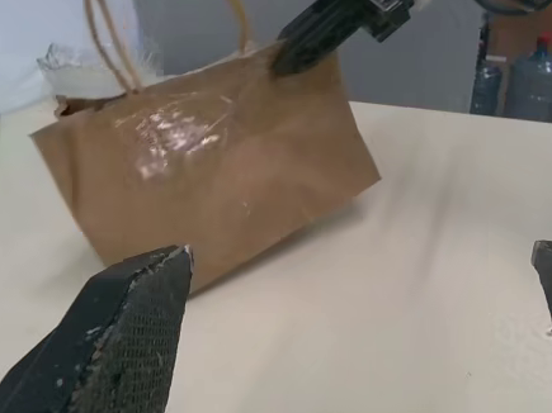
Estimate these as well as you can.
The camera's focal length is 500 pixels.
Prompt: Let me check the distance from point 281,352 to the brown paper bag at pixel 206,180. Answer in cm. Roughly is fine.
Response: Approx. 12 cm

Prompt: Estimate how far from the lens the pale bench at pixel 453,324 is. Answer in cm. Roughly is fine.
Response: Approx. 30 cm

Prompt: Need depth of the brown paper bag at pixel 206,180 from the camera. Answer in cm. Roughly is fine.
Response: Approx. 34 cm

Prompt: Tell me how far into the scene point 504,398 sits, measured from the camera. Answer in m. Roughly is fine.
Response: Approx. 0.25 m

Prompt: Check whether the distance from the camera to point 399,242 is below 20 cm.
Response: No

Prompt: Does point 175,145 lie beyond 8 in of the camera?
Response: Yes

